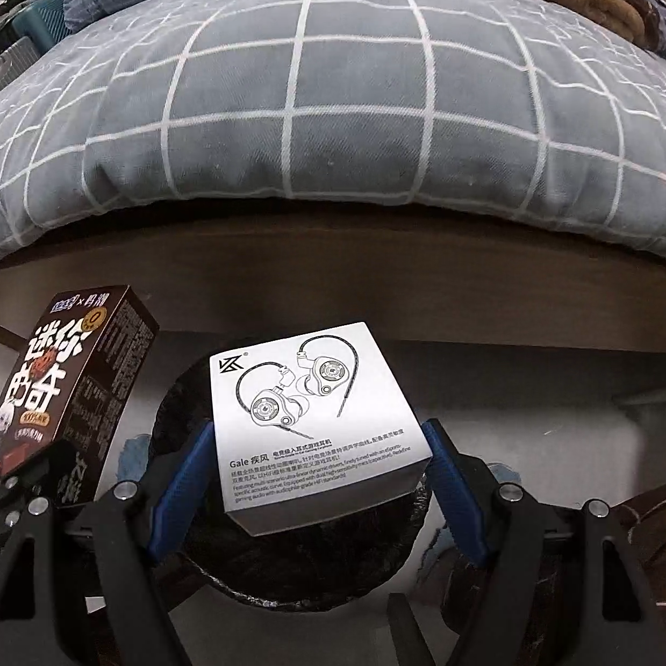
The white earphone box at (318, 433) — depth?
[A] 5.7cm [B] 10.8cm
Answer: [B]
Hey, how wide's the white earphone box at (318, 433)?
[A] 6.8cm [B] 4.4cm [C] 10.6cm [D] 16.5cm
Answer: [A]
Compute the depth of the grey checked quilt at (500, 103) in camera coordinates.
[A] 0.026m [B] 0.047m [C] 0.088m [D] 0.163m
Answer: [C]
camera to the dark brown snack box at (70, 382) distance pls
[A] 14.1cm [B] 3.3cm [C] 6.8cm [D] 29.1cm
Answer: [A]
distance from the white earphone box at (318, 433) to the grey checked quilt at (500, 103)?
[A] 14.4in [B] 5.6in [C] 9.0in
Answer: [B]
